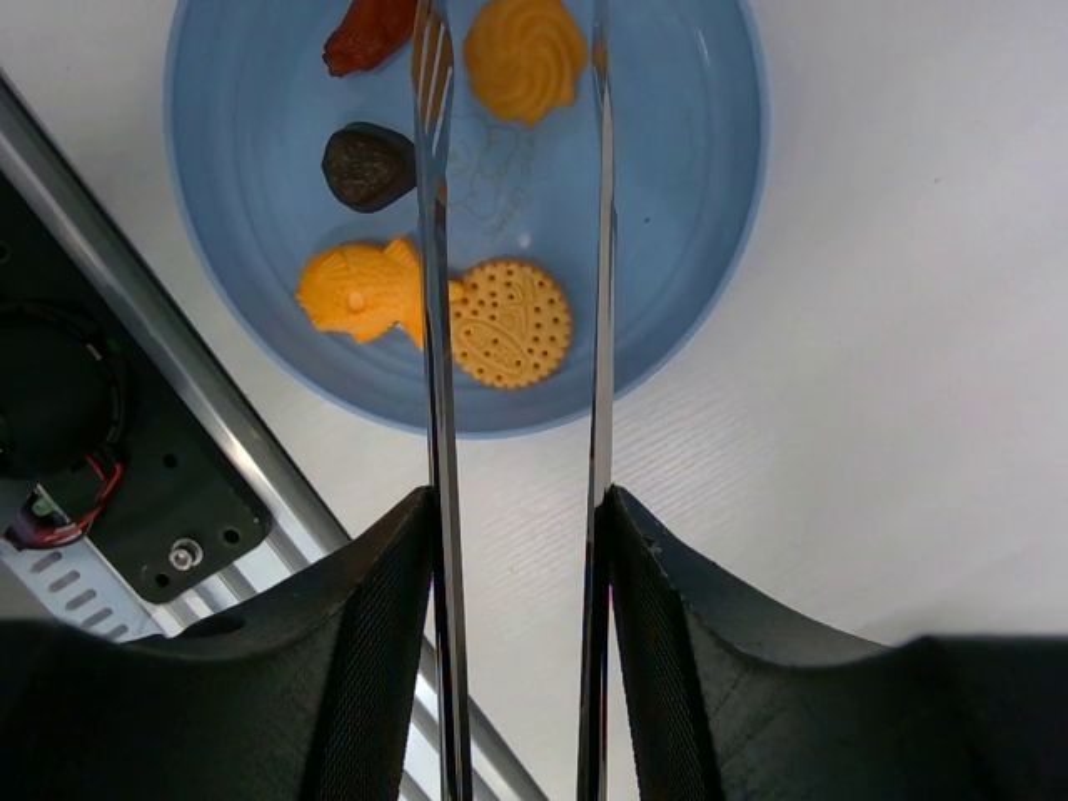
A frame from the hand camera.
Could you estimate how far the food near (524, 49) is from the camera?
Approx. 214 millimetres.
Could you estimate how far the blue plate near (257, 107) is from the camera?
Approx. 226 millimetres.
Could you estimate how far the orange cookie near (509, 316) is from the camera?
Approx. 238 millimetres.
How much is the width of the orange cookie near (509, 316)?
Approx. 43 millimetres.
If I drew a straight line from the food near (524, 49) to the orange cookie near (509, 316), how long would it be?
Approx. 89 millimetres.
